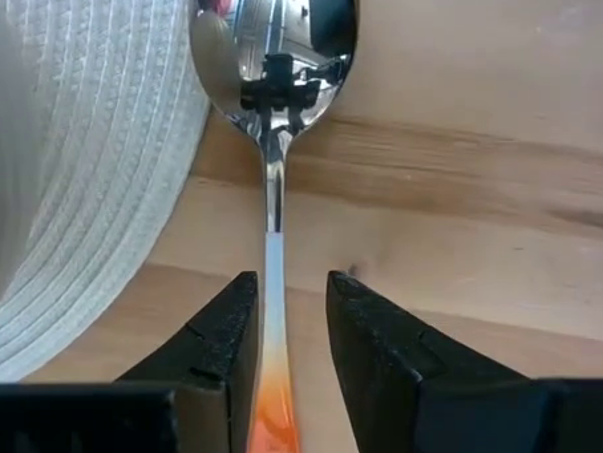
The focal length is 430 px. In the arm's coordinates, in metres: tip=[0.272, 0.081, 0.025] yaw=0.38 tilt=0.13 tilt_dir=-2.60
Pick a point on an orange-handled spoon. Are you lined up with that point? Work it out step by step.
Orange-handled spoon: at (272, 183)
Going straight down, the gripper lands at: (315, 255)
Error right in the picture ≈ -0.012 m
Error up in the picture ≈ 0.025 m
Picture right, in the arm's axes = (cos(yaw), sin(yaw)) = (cos(0.38), sin(0.38)) = (0.929, 0.371)
Picture up, in the arm's axes = (-sin(yaw), cos(yaw)) = (-0.371, 0.929)
Move = error right × picture right + error up × picture up = -0.012 × (0.929, 0.371) + 0.025 × (-0.371, 0.929) = (-0.020, 0.019) m
Goal = tip + move = (0.272, 0.081) + (-0.020, 0.019) = (0.252, 0.100) m
Distance to move = √((-0.020)² + 0.019²) = 0.028 m
Lined up (within 0.02 m)? 0.028 ≥ 0.02, so no
